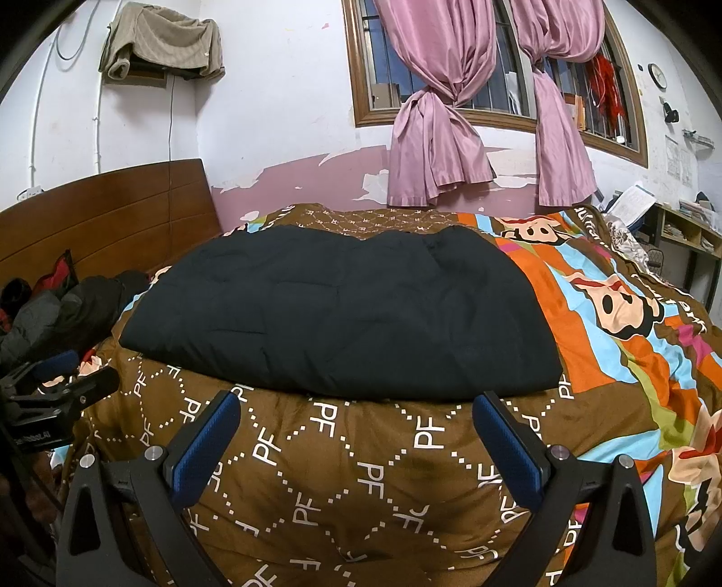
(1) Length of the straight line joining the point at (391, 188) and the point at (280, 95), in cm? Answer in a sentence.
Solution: Going straight from the point at (391, 188) to the point at (280, 95) covers 77.1 cm.
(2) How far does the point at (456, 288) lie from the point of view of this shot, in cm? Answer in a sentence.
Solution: In this image, the depth of the point at (456, 288) is roughly 26.8 cm.
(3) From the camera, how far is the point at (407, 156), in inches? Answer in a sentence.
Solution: Relative to the camera, the point at (407, 156) sits at a depth of 42.2 in.
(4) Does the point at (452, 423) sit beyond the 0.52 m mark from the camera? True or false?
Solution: False.
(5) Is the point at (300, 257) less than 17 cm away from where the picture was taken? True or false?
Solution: False.
